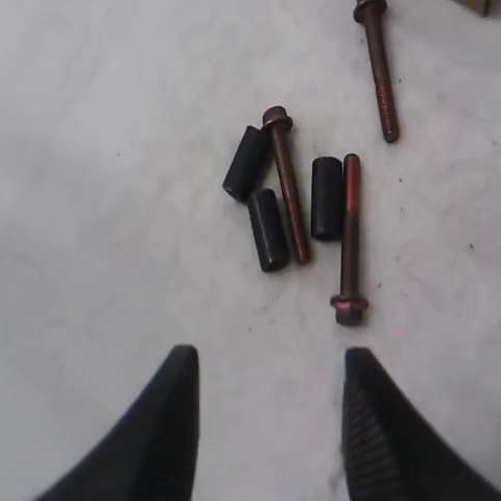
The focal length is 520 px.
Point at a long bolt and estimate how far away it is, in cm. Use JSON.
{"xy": [350, 305], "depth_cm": 24.3}
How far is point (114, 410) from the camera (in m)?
0.274
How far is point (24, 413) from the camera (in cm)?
29.0
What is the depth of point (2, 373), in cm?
30.1
